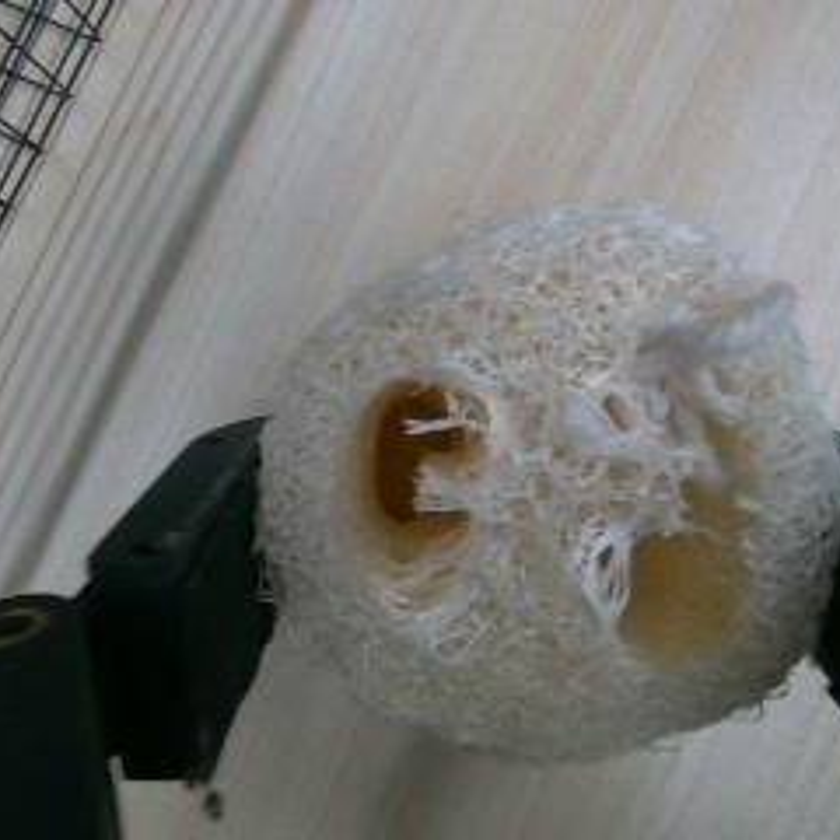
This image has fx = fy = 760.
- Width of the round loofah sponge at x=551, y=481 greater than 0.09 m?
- No
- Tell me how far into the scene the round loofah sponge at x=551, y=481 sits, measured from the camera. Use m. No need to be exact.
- The round loofah sponge at x=551, y=481 sits about 0.06 m away.
